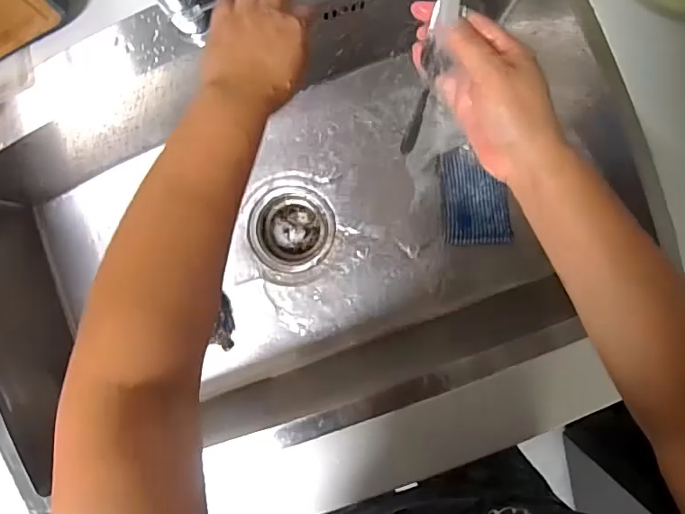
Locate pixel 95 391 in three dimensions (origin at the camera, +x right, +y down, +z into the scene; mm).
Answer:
(-113, 59, 228)

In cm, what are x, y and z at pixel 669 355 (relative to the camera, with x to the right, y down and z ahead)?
(18.9, 5.4, 27.7)

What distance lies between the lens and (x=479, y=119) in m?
0.340

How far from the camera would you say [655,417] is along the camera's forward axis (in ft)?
0.937

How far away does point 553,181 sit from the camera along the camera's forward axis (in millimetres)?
321

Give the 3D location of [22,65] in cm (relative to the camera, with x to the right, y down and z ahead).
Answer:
(-33.5, -20.6, 48.6)

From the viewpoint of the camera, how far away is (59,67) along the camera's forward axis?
2.049 ft

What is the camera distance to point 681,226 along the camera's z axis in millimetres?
479

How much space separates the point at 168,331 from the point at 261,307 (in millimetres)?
445

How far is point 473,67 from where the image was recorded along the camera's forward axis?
0.328m

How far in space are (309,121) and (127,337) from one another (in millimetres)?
497

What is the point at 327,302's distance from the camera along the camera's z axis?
0.693 meters

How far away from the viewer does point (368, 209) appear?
69.2 cm

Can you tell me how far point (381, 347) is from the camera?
696mm
